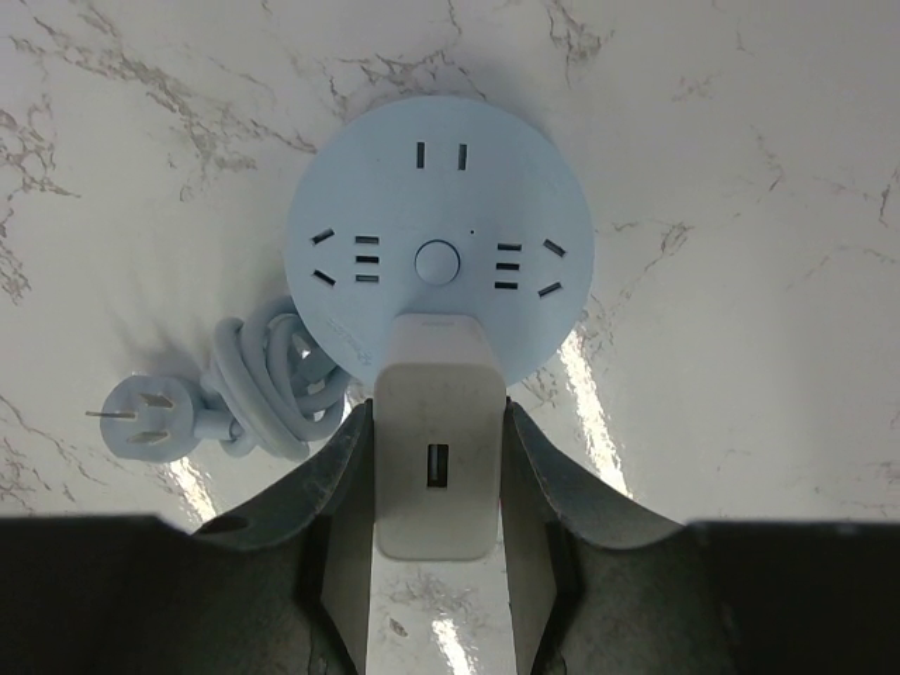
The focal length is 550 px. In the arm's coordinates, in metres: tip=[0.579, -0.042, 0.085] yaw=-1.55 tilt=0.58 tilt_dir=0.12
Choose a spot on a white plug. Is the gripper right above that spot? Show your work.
White plug: pixel (439, 386)
Where the gripper would land: (440, 415)
Offset right in the picture ~ 0.000 m
Offset up in the picture ~ 0.015 m
Picture right, in the arm's axes = (cos(yaw), sin(yaw)) = (cos(-1.55), sin(-1.55)) = (0.021, -1.000)
Picture up, in the arm's axes = (-sin(yaw), cos(yaw)) = (1.000, 0.021)
Move = offset right * picture right + offset up * picture up = 0.000 * (0.021, -1.000) + 0.015 * (1.000, 0.021) = (0.015, 0.000) m
New position = tip + move = (0.579, -0.042) + (0.015, 0.000) = (0.594, -0.042) m
Length of the move = sqrt(0.015**2 + 0.000**2) = 0.015 m
Lined up (within 0.02 m)? 0.015 < 0.02, so yes
